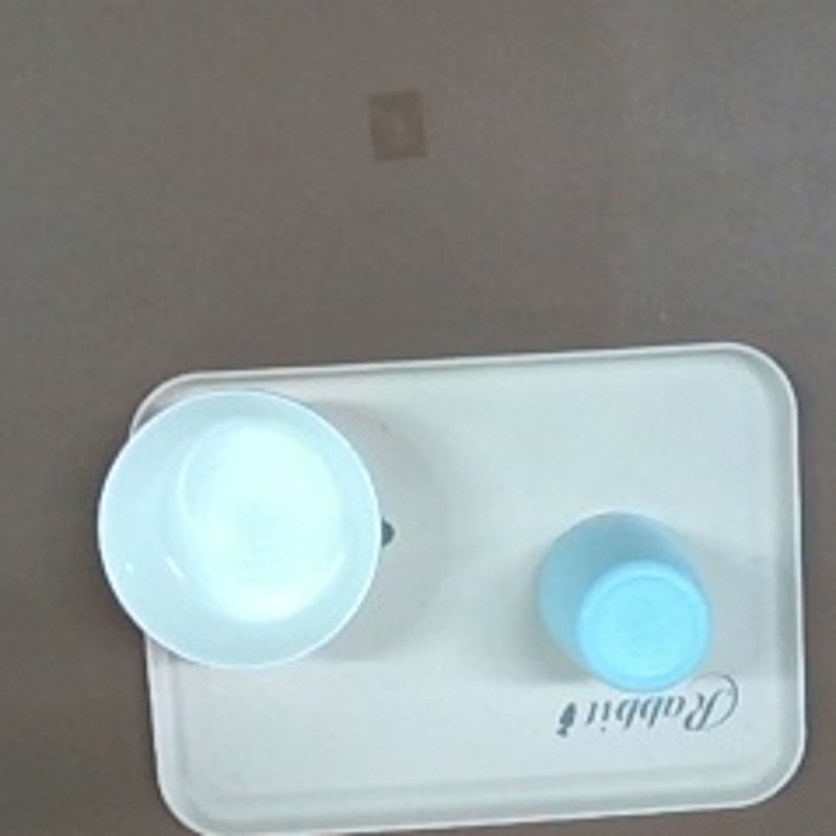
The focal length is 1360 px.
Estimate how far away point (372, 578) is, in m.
0.639
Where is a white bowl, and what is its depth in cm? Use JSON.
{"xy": [232, 529], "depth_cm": 61.6}
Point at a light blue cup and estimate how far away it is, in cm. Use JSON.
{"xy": [620, 610], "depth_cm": 55.0}
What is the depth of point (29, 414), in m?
0.623
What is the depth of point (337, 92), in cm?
61.0
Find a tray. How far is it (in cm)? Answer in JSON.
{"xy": [473, 764], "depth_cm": 64.8}
